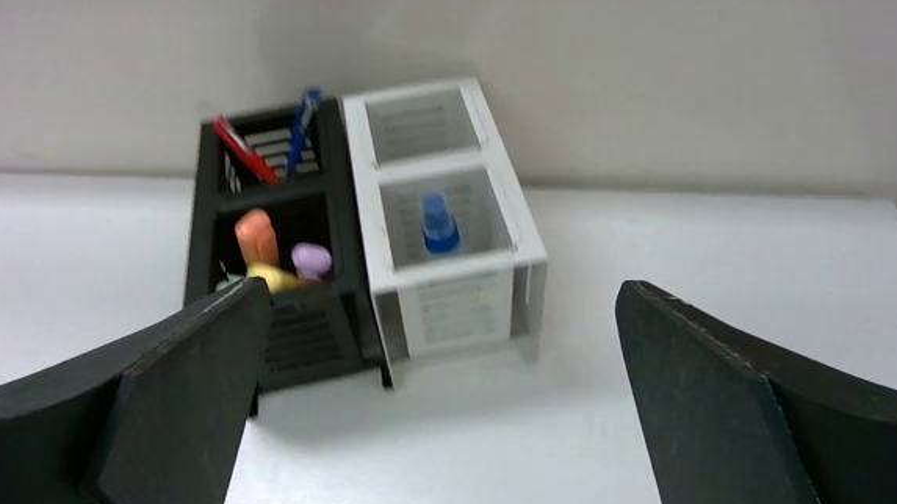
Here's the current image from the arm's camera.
Q1. Can I get the width of the white container at pixel column 418, row 138?
A1. 4.2 inches

Q2. The white container at pixel column 418, row 138 length?
A2. 8.0 inches

Q3. What's the distance from my viewpoint to the blue pen at pixel column 310, row 99?
A3. 18.4 inches

Q4. Along the viewing direction, how far away is the white container at pixel column 418, row 138?
A4. 20.2 inches

Q5. Of the two, the red pen at pixel column 244, row 154 and the black container at pixel column 324, row 335, which one is farther back?
A5. The red pen

